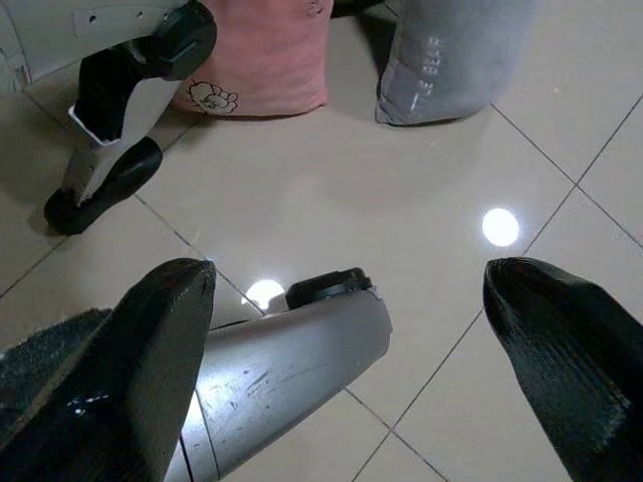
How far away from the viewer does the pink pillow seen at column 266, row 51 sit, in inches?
The pink pillow seen at column 266, row 51 sits about 21.0 inches away.
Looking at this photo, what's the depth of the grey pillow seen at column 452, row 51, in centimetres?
58.7 centimetres, roughly.
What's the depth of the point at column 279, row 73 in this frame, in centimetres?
58.3 centimetres from the camera.
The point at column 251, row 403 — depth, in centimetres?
I'd say 18.9 centimetres.
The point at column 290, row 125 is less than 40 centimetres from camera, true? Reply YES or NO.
NO
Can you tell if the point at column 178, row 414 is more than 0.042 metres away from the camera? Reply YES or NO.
YES
